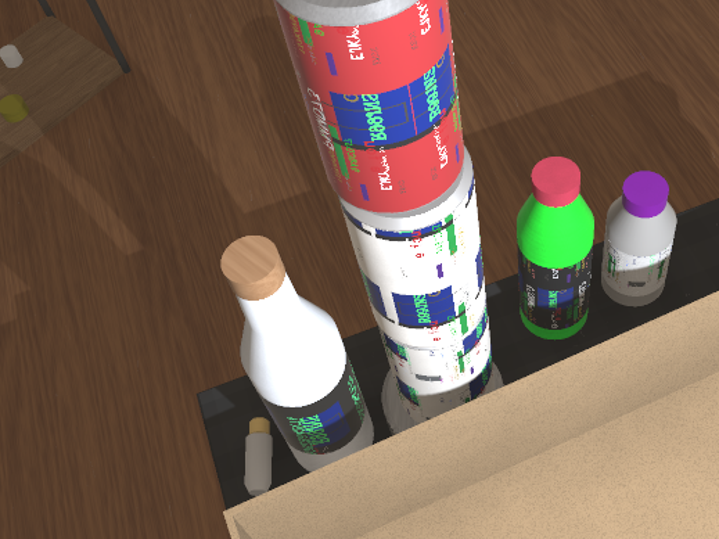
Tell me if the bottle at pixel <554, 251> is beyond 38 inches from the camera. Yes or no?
No.

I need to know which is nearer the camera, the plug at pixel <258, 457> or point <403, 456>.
point <403, 456>

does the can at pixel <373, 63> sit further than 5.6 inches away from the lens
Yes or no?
Yes.

